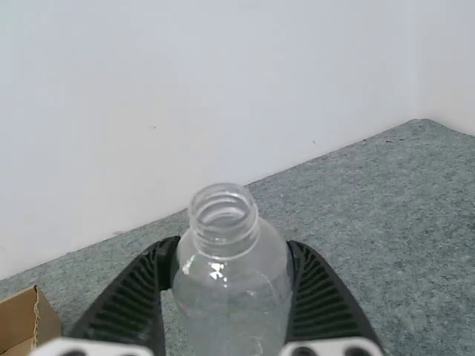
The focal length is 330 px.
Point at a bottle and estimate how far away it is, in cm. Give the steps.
Pixel: (231, 282)
Edge pixels: (176, 269), (292, 269)
Apparent size = 292 - 176 = 116 px
Physical size ~ 4.0 cm
Distance = focal length * physical size / apparent size = 330 * 4.0 / 116 = 11.4 cm
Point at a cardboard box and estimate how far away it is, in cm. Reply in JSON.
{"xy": [18, 339], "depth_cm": 33.0}
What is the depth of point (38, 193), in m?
0.433
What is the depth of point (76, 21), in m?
0.380
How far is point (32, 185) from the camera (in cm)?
42.7
